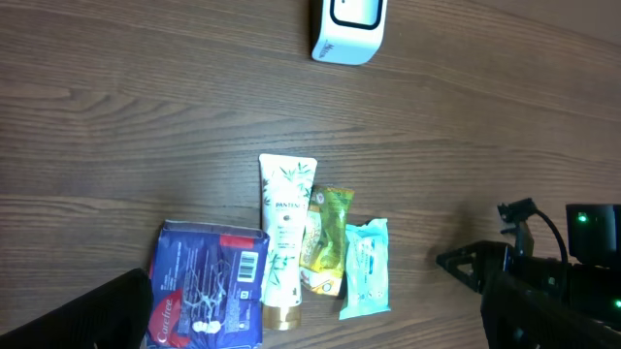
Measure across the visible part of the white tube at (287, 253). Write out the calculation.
Physical size ≈ 21.3 cm
Edge pixels: (287, 156), (287, 329)
Apparent size = 329 - 156 = 173 px
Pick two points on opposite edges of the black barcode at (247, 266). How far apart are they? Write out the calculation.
Physical size ≈ 3.4 cm
Edge pixels: (245, 281), (250, 251)
Apparent size = √((250 - 245)² + (281 - 251)²) = 30 px
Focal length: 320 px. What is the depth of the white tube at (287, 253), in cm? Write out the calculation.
Distance = focal length · physical size / apparent size = 320 · 21.3 / 173 = 39.4 cm
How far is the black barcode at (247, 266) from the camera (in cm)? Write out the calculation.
Distance = focal length · physical size / apparent size = 320 · 3.4 / 30 = 36.3 cm
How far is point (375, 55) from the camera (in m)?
0.485
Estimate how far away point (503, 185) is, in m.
0.545
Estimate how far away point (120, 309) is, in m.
0.081
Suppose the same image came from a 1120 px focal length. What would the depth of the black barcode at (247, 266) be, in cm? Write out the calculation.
Distance = focal length · physical size / apparent size = 1120 · 3.4 / 30 = 126.9 cm
